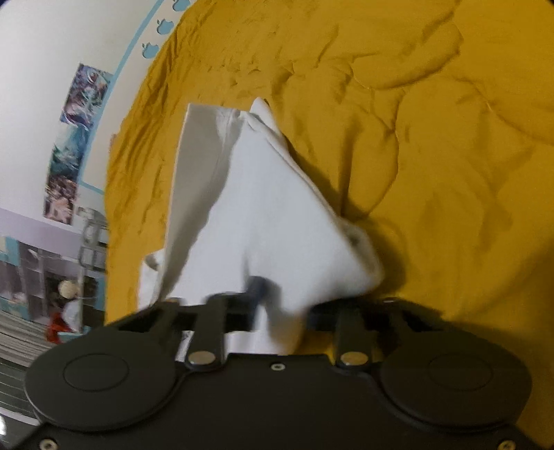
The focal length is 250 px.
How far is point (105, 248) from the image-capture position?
1.450 metres

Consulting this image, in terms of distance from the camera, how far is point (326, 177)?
0.156 meters

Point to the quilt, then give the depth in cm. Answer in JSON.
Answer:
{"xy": [432, 155], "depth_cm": 10.4}

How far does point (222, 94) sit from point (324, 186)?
353 mm

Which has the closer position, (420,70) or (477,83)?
(477,83)

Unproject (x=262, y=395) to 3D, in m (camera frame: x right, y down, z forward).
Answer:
(-0.004, 0.038, 0.048)

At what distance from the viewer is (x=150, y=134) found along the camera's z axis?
3.408 ft

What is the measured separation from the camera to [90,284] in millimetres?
1470

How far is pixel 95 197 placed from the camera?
145.8cm

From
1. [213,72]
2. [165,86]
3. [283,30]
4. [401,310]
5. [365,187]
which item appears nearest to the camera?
[401,310]

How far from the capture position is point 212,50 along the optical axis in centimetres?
72.1

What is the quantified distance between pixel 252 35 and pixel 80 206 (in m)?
1.743

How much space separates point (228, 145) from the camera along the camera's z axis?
0.235 m

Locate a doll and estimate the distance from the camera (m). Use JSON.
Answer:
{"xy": [68, 289], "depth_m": 1.314}

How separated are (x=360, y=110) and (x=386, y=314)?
0.127 m

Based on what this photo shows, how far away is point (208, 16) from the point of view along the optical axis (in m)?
0.845

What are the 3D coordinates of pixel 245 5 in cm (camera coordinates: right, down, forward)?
(-11.4, -75.8, 63.9)

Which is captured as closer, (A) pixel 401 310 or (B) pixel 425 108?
(A) pixel 401 310

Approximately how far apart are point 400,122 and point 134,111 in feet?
4.343
